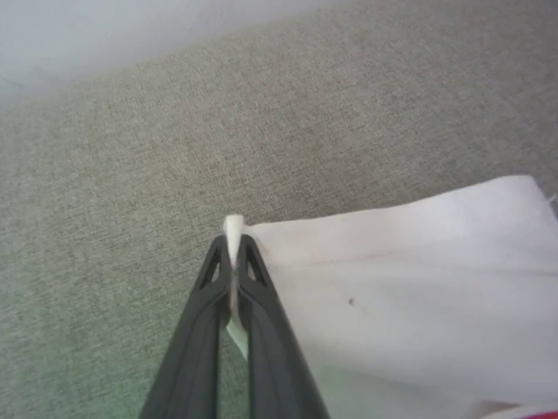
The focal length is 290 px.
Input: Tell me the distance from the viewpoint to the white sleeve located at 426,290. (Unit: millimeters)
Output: approx. 110 millimeters
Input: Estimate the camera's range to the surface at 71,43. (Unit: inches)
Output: approx. 9.2 inches
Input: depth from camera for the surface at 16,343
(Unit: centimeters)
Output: approx. 9.8 centimeters
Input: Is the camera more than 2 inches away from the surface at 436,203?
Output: yes
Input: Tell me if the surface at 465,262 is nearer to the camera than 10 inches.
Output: yes
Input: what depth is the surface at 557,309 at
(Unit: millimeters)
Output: approx. 108 millimeters
